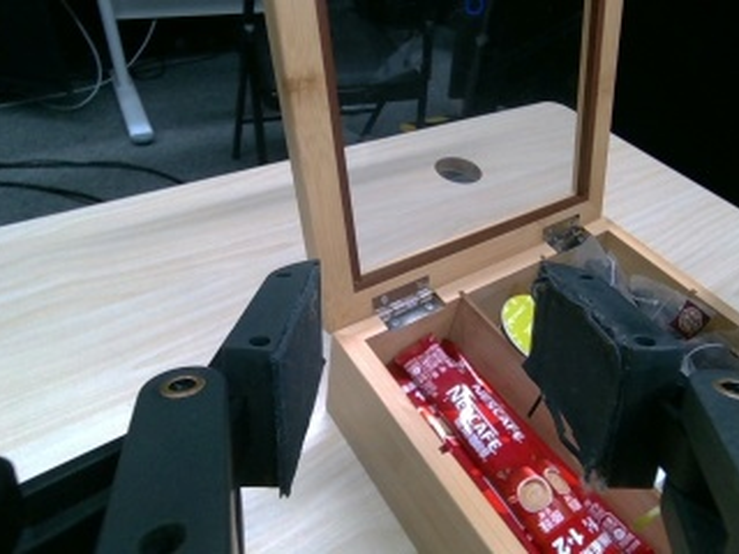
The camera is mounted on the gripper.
what depth is point (527, 72) at
I need it in inches. No need to be exact. Approx. 12 in
How much distance lies between point (45, 35) and point (197, 45), point to point? I need it in inches. No need to be exact. Approx. 32 in
Tell me how far it is between point (262, 81) and point (250, 418). I need it in inches. No need to be exact. Approx. 46 in
How far does the camera sit from point (262, 81)? I need it in inches. No need to be exact. Approx. 44 in
What distance is point (45, 35) from the camera at? I need it in inches. No need to be exact. Approx. 55 in
